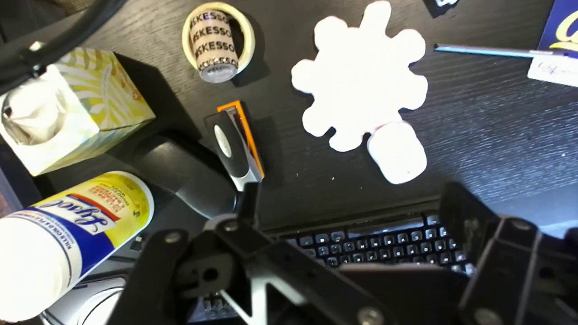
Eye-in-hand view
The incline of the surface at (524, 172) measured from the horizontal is 0°.
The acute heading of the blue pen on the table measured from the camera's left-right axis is 4°.
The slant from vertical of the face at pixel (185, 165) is 88°.
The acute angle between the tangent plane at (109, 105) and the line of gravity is 1°.
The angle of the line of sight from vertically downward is 16°.
